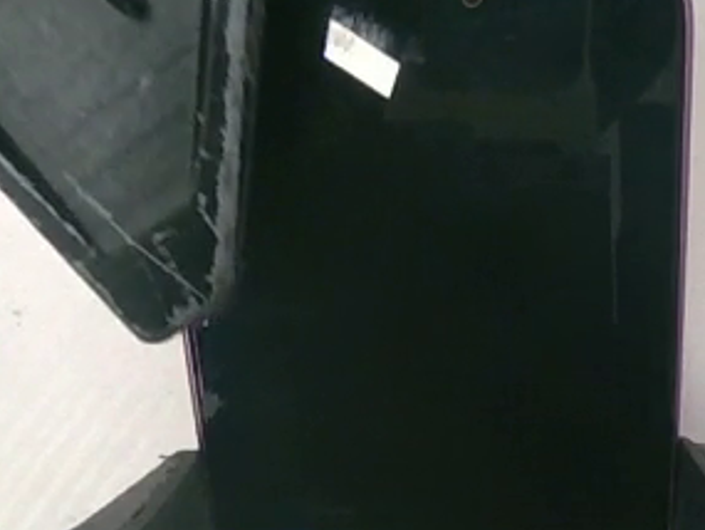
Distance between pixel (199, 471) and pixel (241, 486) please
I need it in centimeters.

1.0 cm

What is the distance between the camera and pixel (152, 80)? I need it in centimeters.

10.0 cm

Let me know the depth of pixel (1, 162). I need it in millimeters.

104 mm

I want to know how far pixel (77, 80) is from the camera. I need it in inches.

4.0 in

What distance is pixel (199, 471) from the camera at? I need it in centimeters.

14.0 cm

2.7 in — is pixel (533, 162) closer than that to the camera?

no

